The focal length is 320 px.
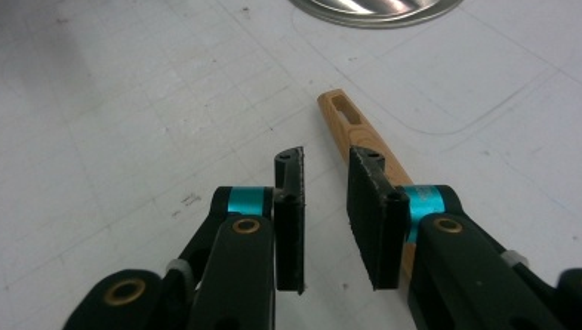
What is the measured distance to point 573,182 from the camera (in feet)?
0.497

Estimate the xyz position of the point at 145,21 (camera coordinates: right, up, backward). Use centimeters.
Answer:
(-10.5, 10.5, -23.2)

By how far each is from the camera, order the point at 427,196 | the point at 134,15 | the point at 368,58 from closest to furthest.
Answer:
the point at 427,196
the point at 368,58
the point at 134,15

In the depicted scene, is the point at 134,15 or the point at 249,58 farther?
the point at 134,15

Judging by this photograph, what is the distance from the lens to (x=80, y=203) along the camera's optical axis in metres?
0.164

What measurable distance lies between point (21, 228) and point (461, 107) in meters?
0.237

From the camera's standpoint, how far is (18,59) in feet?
0.727

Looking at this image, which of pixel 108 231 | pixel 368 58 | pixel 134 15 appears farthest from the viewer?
pixel 134 15

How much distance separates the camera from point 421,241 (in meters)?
0.070

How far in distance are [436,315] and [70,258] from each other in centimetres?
15.8

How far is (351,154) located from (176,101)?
0.131 meters

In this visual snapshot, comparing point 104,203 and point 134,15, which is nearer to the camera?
point 104,203

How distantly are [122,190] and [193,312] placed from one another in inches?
5.43

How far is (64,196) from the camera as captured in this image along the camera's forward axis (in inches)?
6.55

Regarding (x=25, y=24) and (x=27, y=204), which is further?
(x=25, y=24)

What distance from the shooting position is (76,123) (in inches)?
7.46

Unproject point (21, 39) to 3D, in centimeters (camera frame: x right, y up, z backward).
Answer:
(-19.6, 9.2, -23.3)

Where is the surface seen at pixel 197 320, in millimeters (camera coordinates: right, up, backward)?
(-14, -23, -47)

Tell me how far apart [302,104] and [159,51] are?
10.9 centimetres

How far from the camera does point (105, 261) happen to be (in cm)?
14.8

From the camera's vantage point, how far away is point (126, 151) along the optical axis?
177 mm

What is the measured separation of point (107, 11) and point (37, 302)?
205mm

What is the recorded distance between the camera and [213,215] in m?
0.080
